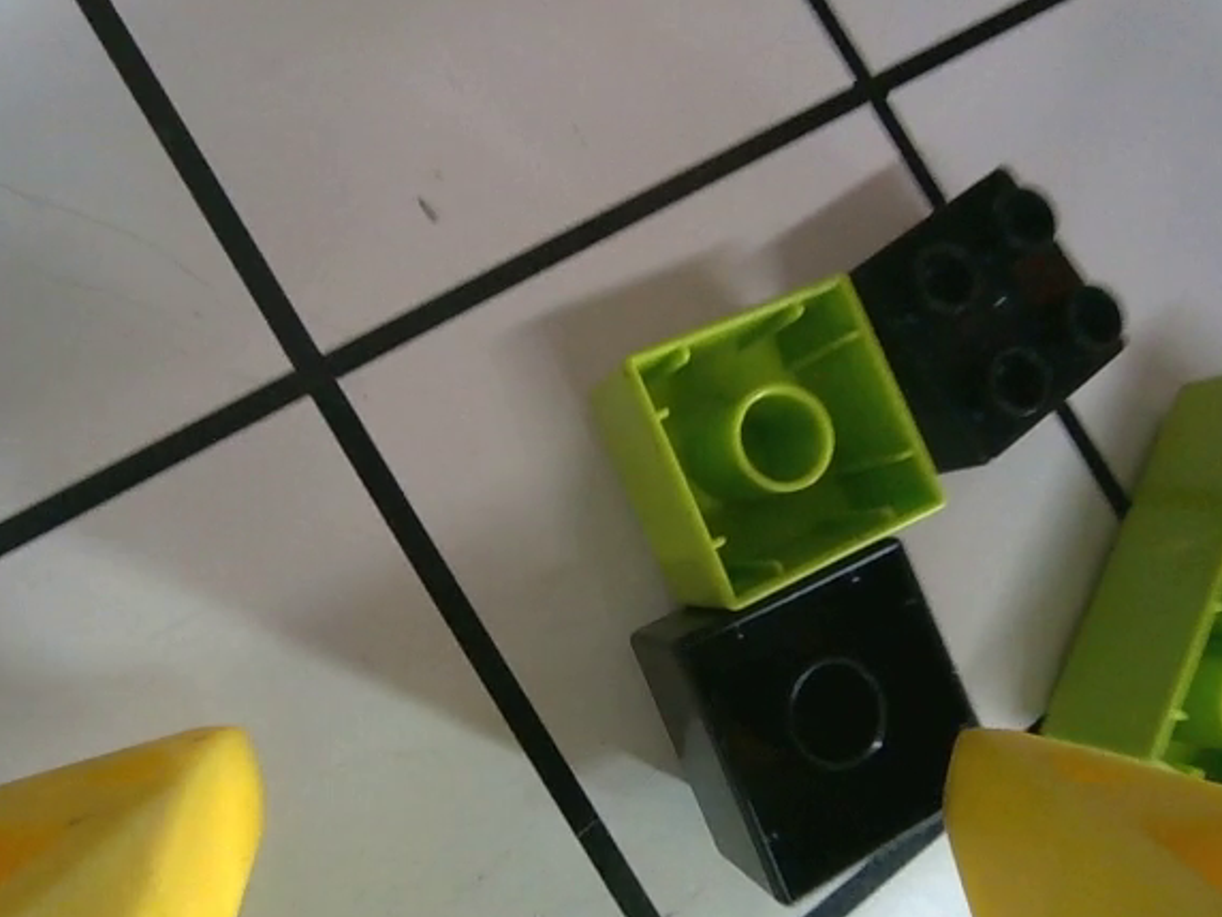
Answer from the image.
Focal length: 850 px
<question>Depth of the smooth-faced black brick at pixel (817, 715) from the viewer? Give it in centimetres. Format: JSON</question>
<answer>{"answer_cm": 10.1}</answer>
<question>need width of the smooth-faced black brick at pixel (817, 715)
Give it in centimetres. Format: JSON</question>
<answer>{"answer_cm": 3.6}</answer>
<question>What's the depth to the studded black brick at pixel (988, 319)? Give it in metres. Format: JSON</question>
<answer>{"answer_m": 0.113}</answer>
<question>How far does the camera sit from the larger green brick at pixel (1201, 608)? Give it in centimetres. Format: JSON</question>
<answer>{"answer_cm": 11.1}</answer>
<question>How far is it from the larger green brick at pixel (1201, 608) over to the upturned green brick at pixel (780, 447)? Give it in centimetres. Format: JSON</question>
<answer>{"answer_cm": 6.0}</answer>
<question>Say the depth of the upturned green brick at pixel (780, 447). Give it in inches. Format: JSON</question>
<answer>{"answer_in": 4.4}</answer>
